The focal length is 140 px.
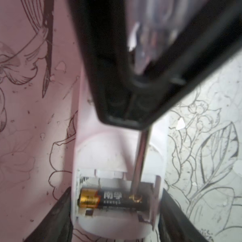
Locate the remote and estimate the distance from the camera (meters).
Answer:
[117,152], 0.080 meters

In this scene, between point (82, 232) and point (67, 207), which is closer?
point (67, 207)

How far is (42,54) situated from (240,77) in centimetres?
13.9

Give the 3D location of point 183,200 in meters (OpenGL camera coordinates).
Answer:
(0.045, -0.053, -0.101)

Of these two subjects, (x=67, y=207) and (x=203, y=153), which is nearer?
(x=67, y=207)

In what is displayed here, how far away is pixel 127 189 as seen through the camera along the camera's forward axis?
0.097 metres

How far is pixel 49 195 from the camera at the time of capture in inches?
3.87

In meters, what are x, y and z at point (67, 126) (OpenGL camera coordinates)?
(-0.039, -0.004, -0.096)

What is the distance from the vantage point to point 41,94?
3.72 inches

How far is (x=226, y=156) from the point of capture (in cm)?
10.0

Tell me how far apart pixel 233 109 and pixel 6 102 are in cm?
16.1

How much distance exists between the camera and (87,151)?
0.079 meters

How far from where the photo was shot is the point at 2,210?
0.098m

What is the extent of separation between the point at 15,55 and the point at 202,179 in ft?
0.513

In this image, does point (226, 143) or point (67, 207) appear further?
point (226, 143)

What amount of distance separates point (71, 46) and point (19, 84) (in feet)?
0.148

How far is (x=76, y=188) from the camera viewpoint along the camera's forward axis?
0.267 feet

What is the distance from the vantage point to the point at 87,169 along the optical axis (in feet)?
0.269
